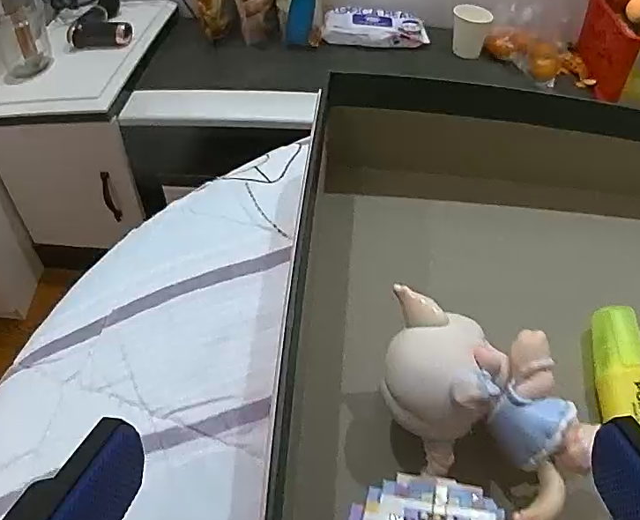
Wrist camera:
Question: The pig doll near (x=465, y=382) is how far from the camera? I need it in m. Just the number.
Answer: 0.149

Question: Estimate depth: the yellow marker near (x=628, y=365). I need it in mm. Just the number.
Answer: 181

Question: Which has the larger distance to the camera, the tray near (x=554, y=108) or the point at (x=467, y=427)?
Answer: tray near (x=554, y=108)

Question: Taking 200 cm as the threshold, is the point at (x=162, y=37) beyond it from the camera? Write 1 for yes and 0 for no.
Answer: 0

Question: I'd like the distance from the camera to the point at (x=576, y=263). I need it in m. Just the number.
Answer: 0.234

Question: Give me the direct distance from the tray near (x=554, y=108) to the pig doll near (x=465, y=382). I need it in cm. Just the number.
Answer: 15.0

